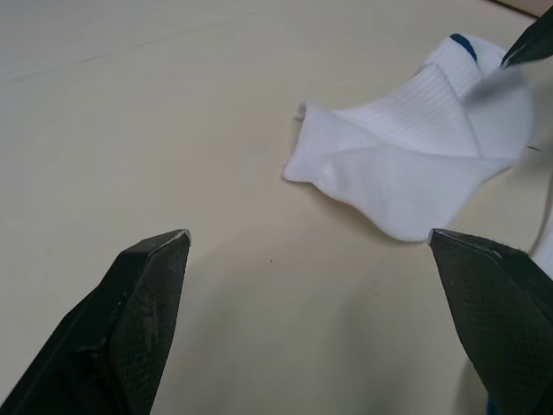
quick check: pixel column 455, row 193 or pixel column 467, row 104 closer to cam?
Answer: Pixel column 455, row 193
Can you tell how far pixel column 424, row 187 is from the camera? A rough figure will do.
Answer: 196 millimeters
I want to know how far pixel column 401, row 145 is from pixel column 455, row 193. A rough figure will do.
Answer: 45 millimeters
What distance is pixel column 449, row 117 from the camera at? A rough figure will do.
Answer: 232 millimeters
